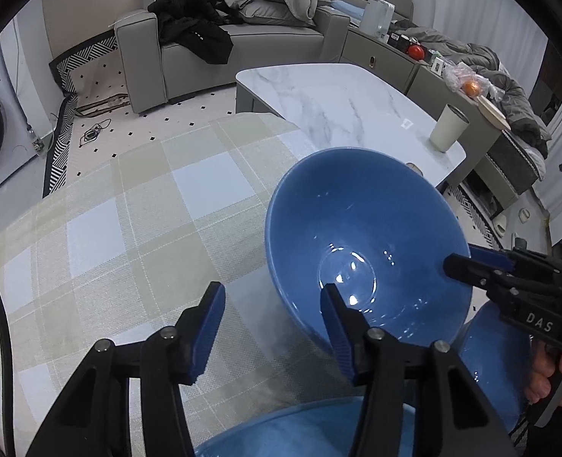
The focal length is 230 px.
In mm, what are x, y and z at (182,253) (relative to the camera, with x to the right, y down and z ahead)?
(-106, 27, 237)

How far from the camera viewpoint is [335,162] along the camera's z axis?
194 millimetres

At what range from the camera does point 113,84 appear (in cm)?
140.2

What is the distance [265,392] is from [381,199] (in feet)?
0.70

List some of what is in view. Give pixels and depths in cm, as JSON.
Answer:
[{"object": "large blue bowl", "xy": [367, 243], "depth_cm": 21.9}, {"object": "checked tablecloth", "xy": [128, 232], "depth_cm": 24.1}]

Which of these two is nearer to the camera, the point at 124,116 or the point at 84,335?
the point at 84,335

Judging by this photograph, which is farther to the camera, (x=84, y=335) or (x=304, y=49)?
(x=304, y=49)

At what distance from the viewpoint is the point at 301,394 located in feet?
0.61

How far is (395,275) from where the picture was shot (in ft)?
0.67

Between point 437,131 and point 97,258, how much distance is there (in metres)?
1.07

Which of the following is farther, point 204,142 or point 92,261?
point 204,142

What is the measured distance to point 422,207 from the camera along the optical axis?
193mm

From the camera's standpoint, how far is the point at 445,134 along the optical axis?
68.3 cm

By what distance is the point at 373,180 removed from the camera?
20.5cm

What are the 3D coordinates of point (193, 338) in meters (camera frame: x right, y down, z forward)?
(-0.031, 0.040, 0.073)

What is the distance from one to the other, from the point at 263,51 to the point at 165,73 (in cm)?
74.1

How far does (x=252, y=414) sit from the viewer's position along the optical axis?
0.542ft

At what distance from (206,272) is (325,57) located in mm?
2196
